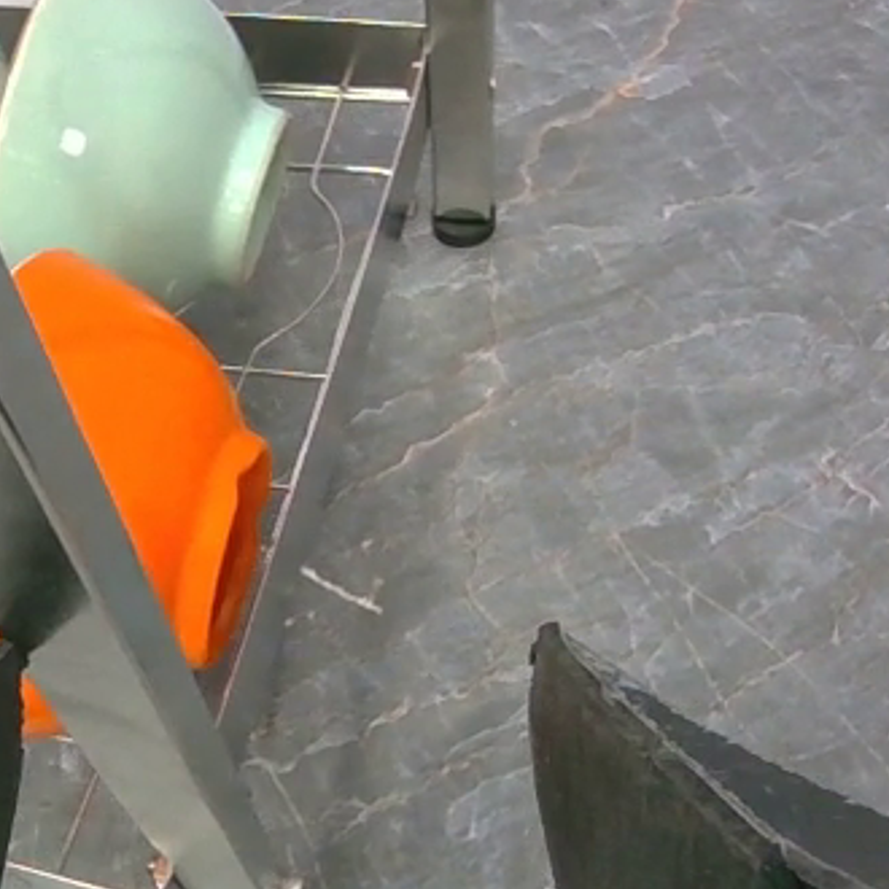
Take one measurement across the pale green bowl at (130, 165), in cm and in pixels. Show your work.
Physical span ~ 7.7 cm
Edges: (10, 77), (283, 168)
Span in the image = sqrt((283 - 10)**2 + (168 - 77)**2) = 288 px
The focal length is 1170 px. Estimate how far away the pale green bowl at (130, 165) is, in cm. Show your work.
Depth = focal length * physical span / span in the image = 1170 * 7.7 / 288 = 31.3 cm
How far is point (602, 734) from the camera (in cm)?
11.4
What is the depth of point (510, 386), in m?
0.39
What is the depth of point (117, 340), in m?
0.24
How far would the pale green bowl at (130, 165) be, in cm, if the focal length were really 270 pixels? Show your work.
Depth = focal length * physical span / span in the image = 270 * 7.7 / 288 = 7.2 cm
